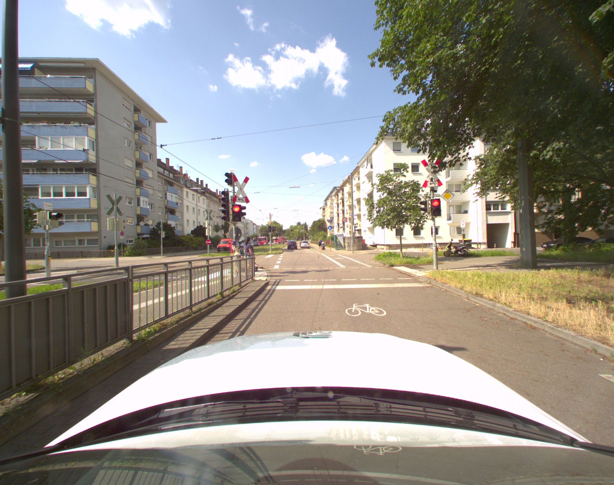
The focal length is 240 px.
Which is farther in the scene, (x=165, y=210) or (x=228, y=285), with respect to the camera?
(x=165, y=210)

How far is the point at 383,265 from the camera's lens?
1378 centimetres

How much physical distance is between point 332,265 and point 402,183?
6.99m

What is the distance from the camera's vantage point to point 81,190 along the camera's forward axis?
28.0m

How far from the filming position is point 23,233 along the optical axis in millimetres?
2146

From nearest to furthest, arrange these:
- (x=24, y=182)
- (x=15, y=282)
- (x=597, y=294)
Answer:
(x=15, y=282), (x=24, y=182), (x=597, y=294)

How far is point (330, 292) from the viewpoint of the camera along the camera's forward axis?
675 centimetres

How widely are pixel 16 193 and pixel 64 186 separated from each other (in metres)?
36.4

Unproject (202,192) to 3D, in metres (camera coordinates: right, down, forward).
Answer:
(-29.25, -13.98, 68.12)

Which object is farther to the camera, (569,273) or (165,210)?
(165,210)

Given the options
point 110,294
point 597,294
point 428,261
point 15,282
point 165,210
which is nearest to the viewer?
point 15,282

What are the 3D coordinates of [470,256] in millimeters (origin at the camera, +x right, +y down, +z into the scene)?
(11848, 975, 17373)

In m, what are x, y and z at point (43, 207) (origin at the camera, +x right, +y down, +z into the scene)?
(-12.02, -1.56, 11.17)

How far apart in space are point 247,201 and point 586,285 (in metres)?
11.2

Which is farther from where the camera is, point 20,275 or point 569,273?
point 569,273

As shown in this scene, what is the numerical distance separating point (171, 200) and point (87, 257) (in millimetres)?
20634

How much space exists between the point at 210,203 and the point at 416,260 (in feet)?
219

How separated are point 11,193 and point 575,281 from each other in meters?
10.6

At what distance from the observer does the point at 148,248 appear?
105 ft

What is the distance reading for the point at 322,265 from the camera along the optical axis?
1459 cm

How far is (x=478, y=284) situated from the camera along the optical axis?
20.5 ft

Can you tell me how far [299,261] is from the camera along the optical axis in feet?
56.9

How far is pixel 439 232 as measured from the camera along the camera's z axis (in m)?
31.8
